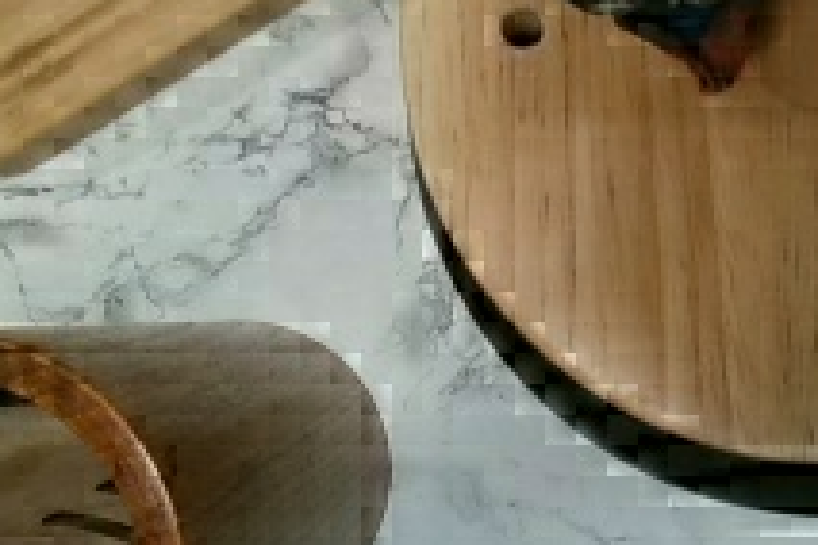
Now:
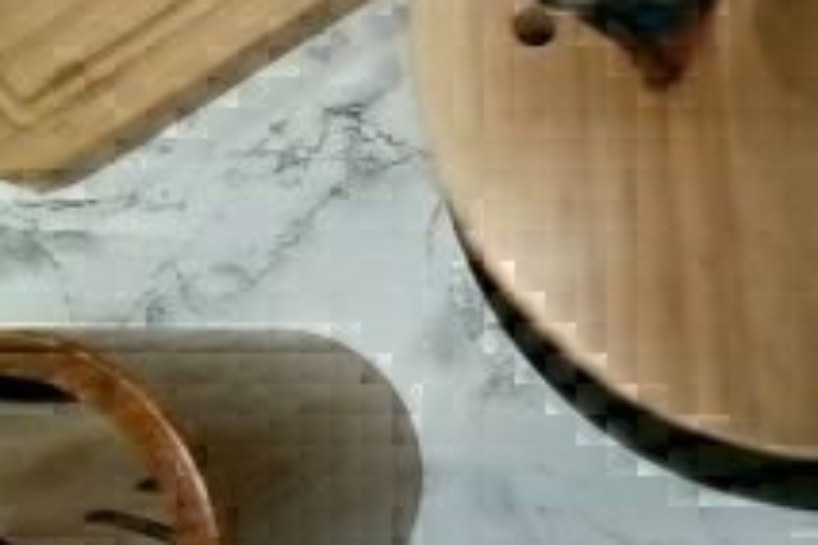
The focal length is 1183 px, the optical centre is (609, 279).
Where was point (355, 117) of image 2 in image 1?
[321, 102]
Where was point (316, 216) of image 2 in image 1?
[281, 205]
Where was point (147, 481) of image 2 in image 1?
[107, 482]
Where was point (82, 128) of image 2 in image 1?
[36, 113]
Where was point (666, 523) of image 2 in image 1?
[637, 518]
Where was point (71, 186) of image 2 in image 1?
[24, 173]
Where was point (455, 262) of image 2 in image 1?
[424, 254]
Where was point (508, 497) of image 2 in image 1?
[478, 491]
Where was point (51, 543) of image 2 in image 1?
out of view
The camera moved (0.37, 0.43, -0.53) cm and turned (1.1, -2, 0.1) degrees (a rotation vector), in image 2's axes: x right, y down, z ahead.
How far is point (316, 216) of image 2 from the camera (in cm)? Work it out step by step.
In image 1: (281, 205)
Lens distortion: small
Corrected for the turn = (281, 205) rotated by (-1.1, 2, -0.1) degrees = (325, 229)
Disparity in y = 229 - 216 = 13 px
Pixels from centre = 229 - 279 = -50 px
Depth = (focal length · move down - pixels from centre · move ahead) / disparity = (1183 · 0.43 - (-50) · (-0.53)) / 13 = (508.69 - 26.5) / 13 = 482.19 / 13 = 37.1 cm
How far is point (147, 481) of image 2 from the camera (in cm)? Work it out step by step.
In image 1: (107, 482)
Lens distortion: small
Corrected for the turn = (107, 482) rotated by (-1.1, 2, -0.1) degrees = (154, 503)
Disparity in y = 503 - 481 = 22 px
Pixels from centre = 503 - 279 = 224 px
Depth = (focal length · move down - pixels from centre · move ahead) / disparity = (1183 · 0.43 - 224 · (-0.53)) / 22 = (508.69 - (-118.72)) / 22 = 627.41 / 22 = 28.5 cm
